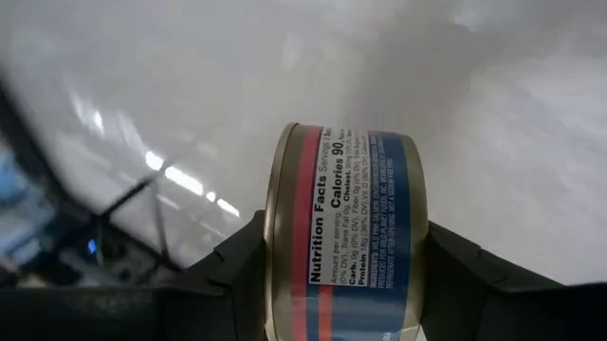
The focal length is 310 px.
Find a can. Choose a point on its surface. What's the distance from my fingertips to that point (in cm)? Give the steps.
Where the fingertips would meet: at (335, 227), depth ≈ 11.0 cm
Can: at (346, 228), depth ≈ 8.0 cm
Ahead = object depth - fingertip depth = 8.0 - 11.0 = -3.0 cm
Right of the fingertips ≈ 0.0 cm
Down from the fingertips ≈ -0.5 cm
Distance = √(ahead² + right² + down²) = √((-3.0)² + 0.0² + (-0.5)²) = 3.0 cm
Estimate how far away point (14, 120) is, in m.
0.398
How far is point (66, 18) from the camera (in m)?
0.232
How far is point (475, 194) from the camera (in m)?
0.174
